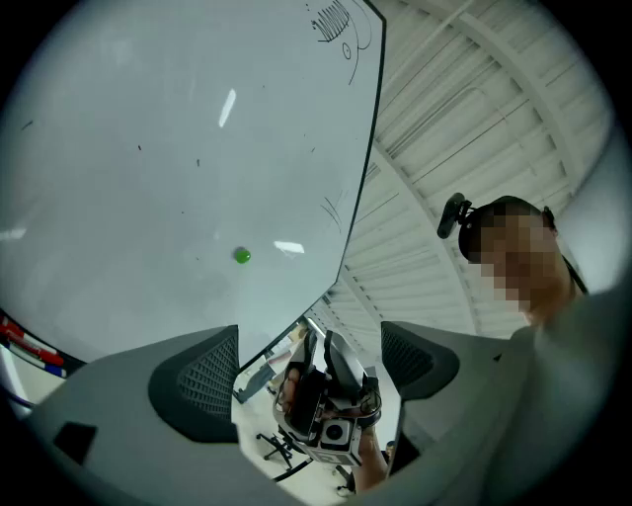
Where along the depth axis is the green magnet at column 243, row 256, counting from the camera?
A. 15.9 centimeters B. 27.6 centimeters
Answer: B. 27.6 centimeters
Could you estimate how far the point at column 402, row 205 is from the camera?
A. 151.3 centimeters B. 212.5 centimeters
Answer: A. 151.3 centimeters
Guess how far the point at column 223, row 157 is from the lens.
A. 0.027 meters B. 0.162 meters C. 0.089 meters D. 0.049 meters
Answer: B. 0.162 meters
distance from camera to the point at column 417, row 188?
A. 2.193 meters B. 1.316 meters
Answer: B. 1.316 meters
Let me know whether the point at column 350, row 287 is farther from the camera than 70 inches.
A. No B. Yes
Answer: B. Yes
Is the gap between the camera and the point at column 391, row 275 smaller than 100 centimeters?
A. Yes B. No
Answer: B. No
